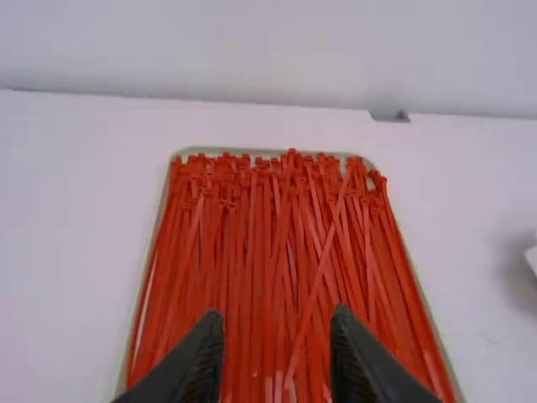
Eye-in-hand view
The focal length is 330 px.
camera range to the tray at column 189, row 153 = 0.416 m
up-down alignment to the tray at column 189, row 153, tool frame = down 0.052 m
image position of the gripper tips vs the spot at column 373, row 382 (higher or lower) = higher
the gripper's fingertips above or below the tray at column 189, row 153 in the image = below
